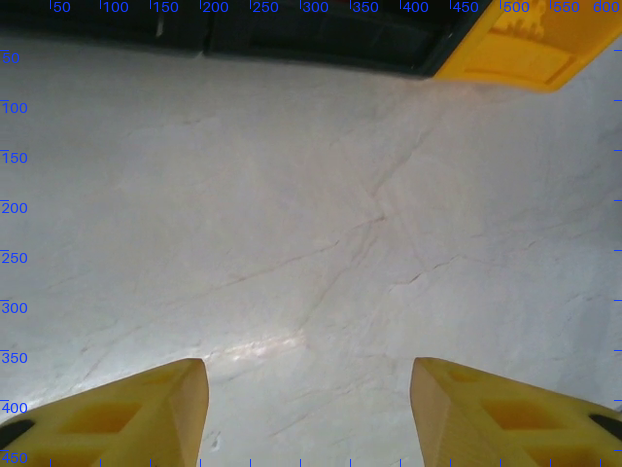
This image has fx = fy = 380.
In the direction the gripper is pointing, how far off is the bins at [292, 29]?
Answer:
The bins at [292, 29] is 9.8 centimetres ahead.
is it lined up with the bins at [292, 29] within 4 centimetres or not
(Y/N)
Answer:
N
